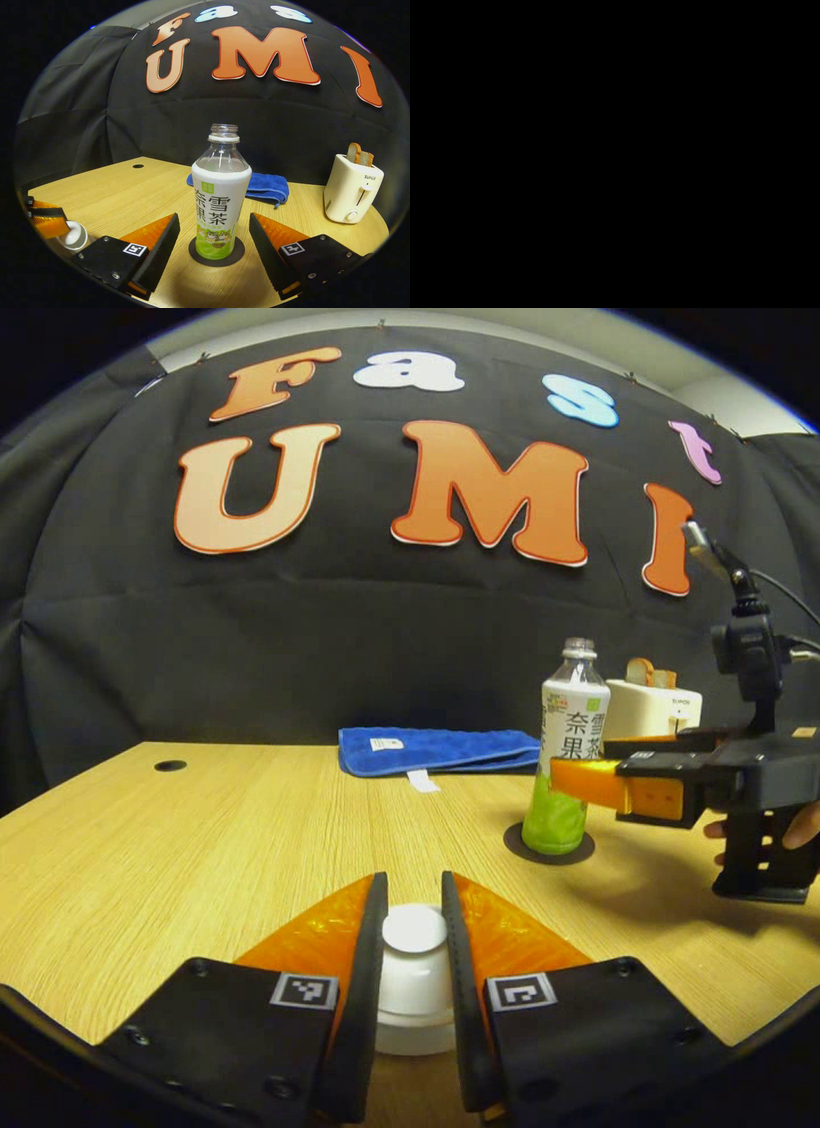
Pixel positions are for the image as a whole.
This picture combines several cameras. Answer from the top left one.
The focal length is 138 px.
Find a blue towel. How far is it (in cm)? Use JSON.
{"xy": [267, 186], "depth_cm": 34.9}
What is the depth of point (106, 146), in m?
0.73
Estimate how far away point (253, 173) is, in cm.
46.1
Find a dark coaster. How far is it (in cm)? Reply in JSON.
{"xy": [237, 252], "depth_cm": 17.6}
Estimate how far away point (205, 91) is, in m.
0.44
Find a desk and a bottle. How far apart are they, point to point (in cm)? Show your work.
Desk: pixel (126, 188), depth ≈ 39.6 cm
Bottle: pixel (221, 201), depth ≈ 11.5 cm
Gap across the image ≈ 31.2 cm
Depth gap = 39.6 - 11.5 = 28.1 cm
Distance = √(gap across the image² + depth gap²) = √(31.2² + 28.1²) = 42.0 cm
